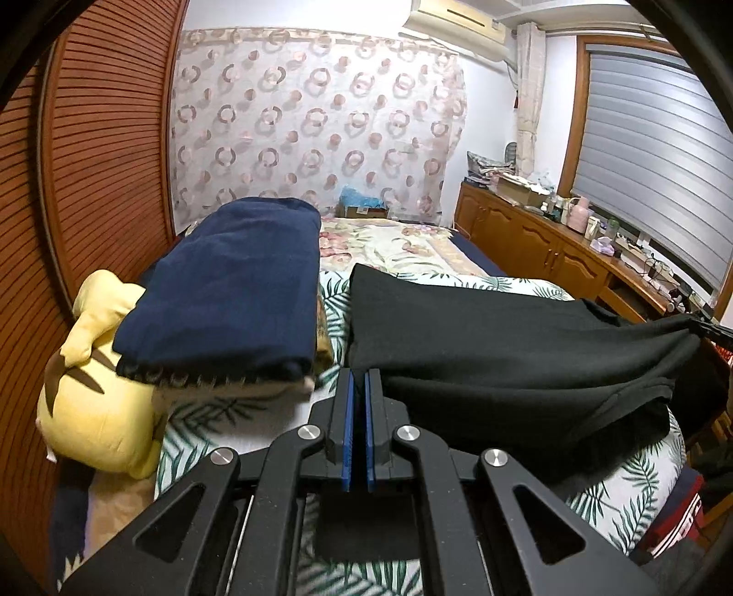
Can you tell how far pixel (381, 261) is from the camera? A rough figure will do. It's roughly 108cm from the lens.
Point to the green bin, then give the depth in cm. This photo doesn't show any green bin.
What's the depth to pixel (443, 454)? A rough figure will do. Its depth is about 7cm.
